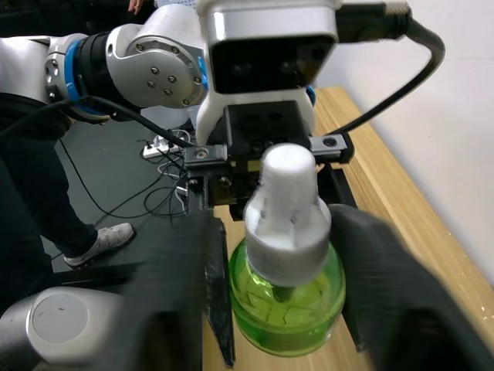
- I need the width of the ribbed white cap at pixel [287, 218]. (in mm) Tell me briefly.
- The physical width of the ribbed white cap at pixel [287, 218] comes out to 24 mm.
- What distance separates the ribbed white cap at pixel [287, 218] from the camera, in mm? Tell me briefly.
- In camera coordinates, the ribbed white cap at pixel [287, 218] has a depth of 81 mm.
